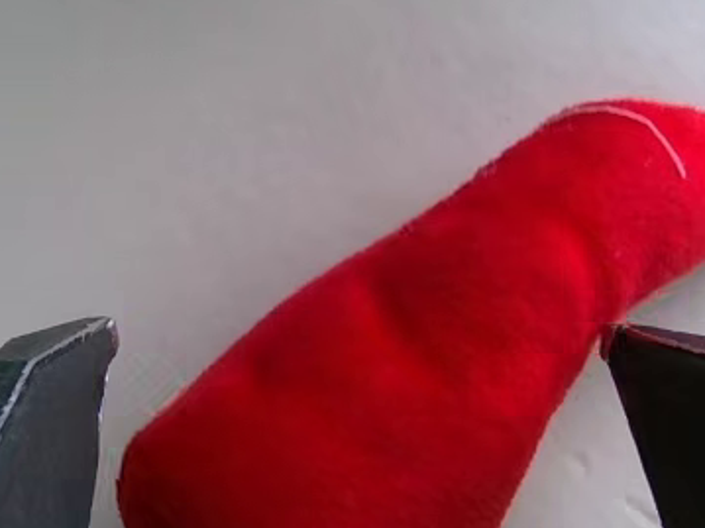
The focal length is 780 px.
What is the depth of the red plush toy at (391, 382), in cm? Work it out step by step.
Actual span ≈ 4.2 cm
Edges: (301, 287), (509, 506)
Apparent span = √((509 - 301)² + (506 - 287)²) = 302 px
Distance = focal length × actual span / apparent span = 780 × 4.2 / 302 = 10.8 cm
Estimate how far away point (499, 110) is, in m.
0.154
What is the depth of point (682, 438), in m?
0.085
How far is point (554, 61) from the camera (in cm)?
15.6
